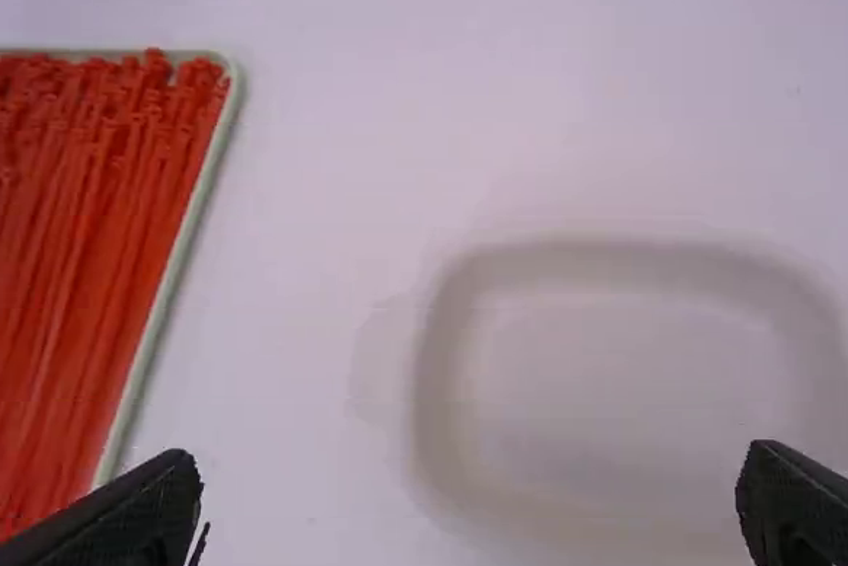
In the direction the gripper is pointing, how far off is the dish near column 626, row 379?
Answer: Around 156 mm to go.
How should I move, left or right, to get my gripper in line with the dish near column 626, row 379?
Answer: Easy: right.
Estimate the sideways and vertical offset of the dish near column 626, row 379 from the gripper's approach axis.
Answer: Move 76 mm right and 96 mm down.
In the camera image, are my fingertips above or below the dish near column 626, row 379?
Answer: The fingertips appear below the dish near column 626, row 379 in the camera image.
